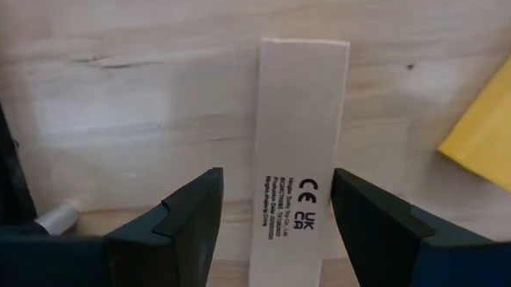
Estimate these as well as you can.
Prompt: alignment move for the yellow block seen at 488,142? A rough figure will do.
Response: Move 7 cm right and 2 cm up to align with the yellow block seen at 488,142.

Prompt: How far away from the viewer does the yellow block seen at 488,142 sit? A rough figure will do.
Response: I'd estimate 9 cm.

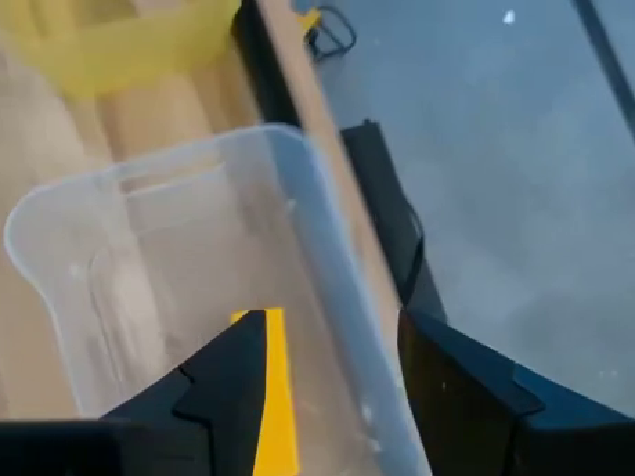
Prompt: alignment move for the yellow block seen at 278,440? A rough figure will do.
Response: Move 2 cm left and 13 cm down to align with the yellow block seen at 278,440.

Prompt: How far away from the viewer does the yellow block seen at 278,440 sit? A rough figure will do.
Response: I'd estimate 24 cm.

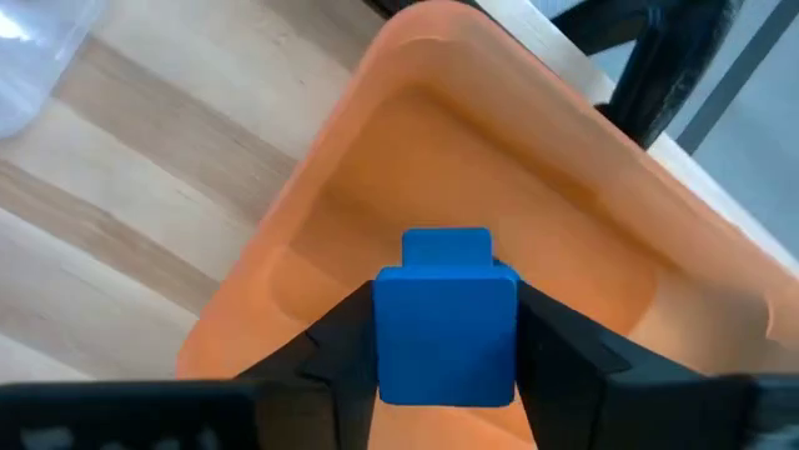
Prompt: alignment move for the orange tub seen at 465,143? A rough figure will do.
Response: Move 1 cm right and 3 cm up to align with the orange tub seen at 465,143.

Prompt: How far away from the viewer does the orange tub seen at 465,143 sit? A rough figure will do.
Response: I'd estimate 17 cm.

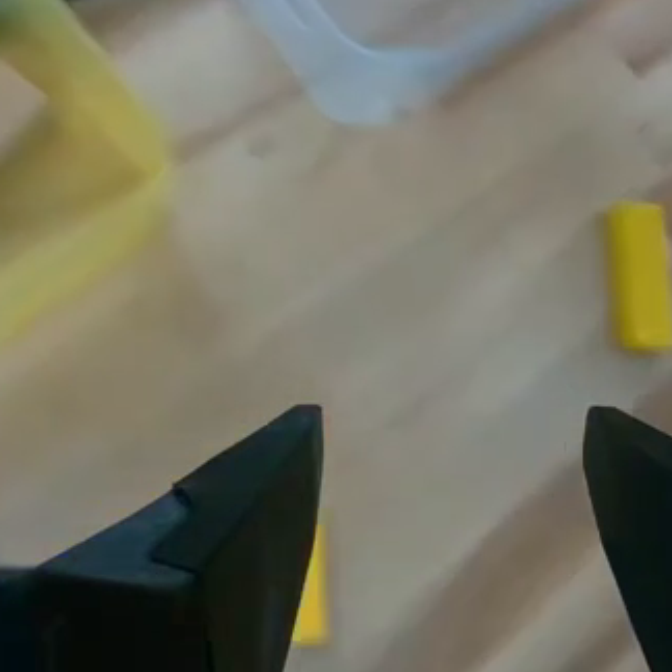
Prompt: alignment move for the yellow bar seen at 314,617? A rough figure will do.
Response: Move 5 cm left and 16 cm down to align with the yellow bar seen at 314,617.

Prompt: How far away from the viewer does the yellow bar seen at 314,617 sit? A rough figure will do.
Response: I'd estimate 28 cm.

